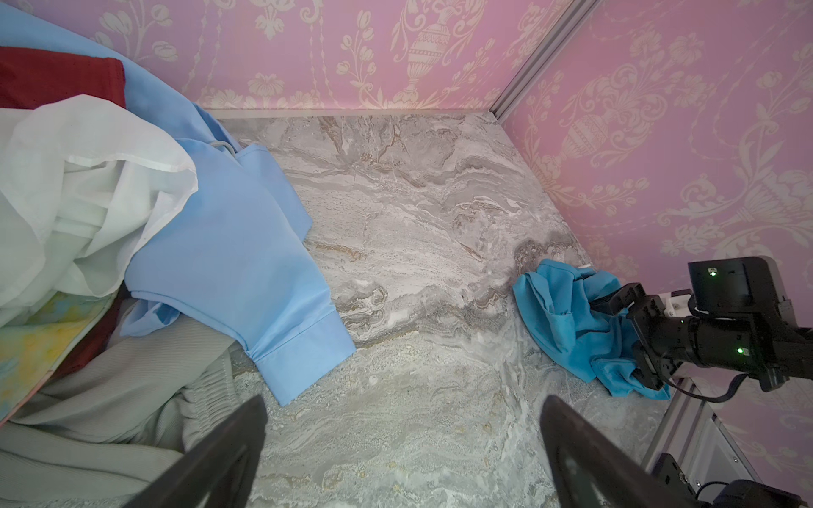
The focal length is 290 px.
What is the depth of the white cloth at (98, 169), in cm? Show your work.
Actual span ≈ 15.7 cm
Opposite edges: (98, 98), (98, 296)
Span in the image = 296 - 98 = 198 px
Distance from the camera = focal length · actual span / span in the image = 290 · 15.7 / 198 = 23.0 cm
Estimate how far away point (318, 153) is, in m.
0.454
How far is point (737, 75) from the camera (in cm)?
46.2
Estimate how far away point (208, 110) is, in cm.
41.3
